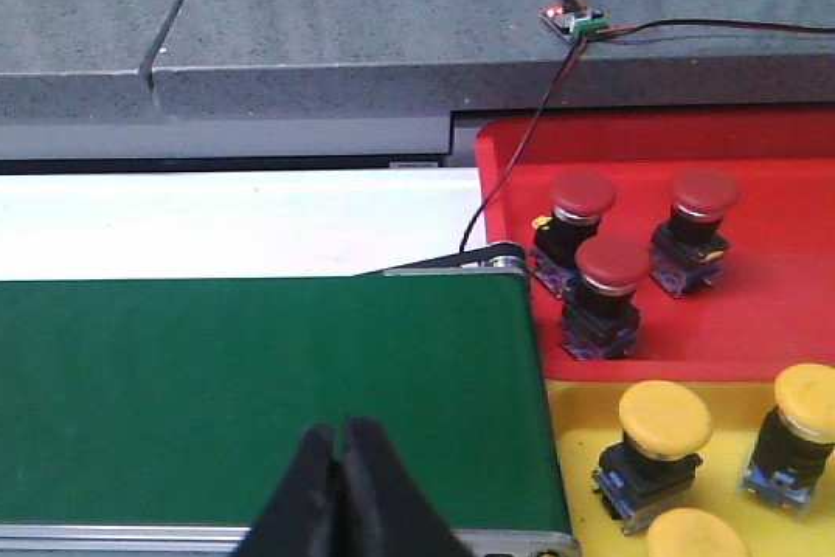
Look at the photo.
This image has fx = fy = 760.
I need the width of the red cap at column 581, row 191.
0.036 metres
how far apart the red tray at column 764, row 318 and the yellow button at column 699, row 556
0.225 metres
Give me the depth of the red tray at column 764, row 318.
0.458 metres
